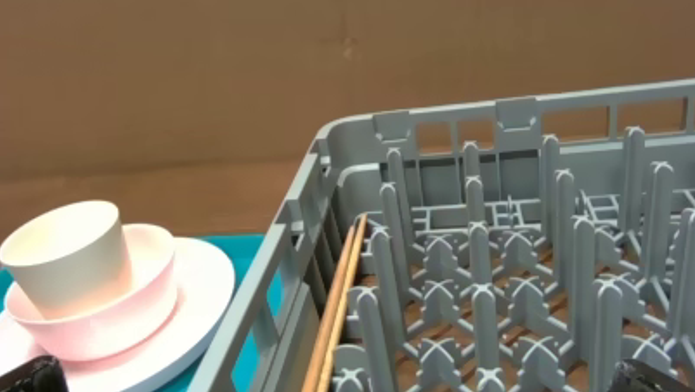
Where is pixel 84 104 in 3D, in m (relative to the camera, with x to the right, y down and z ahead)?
(-0.340, -0.117, 0.712)

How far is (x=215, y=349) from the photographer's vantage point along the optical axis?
236 mm

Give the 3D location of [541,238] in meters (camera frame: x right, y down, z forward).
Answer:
(0.143, 0.031, 0.417)

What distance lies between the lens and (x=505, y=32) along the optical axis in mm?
556

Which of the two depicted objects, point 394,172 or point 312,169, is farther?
point 394,172

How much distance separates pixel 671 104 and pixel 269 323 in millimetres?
423

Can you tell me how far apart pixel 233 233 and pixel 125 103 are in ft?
0.896

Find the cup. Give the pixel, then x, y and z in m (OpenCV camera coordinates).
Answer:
(68, 254), at (-0.175, 0.036, 0.349)

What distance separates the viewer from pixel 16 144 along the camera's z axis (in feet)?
2.540

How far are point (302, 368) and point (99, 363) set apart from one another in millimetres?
157

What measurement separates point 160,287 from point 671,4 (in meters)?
0.504

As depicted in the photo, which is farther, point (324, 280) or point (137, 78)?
point (137, 78)

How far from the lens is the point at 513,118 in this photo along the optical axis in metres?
0.438

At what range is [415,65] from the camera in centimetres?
59.3

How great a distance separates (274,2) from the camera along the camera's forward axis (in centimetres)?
59.2

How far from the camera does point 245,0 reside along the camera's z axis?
0.598m

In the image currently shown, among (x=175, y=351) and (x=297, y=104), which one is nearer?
(x=175, y=351)

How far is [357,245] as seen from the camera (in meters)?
0.437
